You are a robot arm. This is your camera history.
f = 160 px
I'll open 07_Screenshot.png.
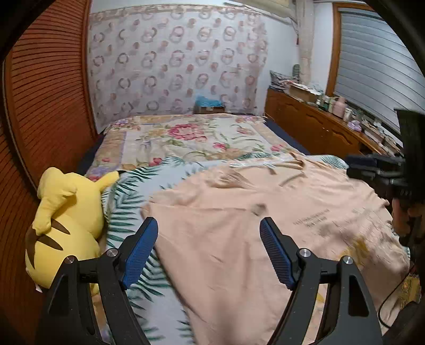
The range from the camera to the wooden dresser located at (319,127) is 1.27 metres.
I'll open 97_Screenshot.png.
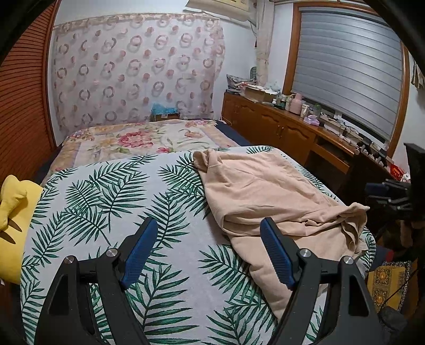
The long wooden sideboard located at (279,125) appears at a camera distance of 1.41 metres.
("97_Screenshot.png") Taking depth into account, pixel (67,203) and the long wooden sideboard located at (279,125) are 1.62 metres apart.
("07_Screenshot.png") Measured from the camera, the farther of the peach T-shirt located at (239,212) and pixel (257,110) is pixel (257,110).
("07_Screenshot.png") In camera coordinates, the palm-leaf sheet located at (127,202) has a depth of 0.24 metres.
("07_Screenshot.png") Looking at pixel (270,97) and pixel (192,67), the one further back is pixel (270,97).
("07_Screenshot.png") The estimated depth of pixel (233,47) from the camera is 1.45 metres.
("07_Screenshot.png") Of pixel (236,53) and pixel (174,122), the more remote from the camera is pixel (236,53).
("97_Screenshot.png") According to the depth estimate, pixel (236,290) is 0.15 metres from the camera.
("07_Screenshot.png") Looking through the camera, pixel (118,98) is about 1.53 metres away.
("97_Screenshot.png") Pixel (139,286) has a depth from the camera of 0.14 metres.
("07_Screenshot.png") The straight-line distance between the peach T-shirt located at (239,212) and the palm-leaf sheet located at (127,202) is 0.17 metres.
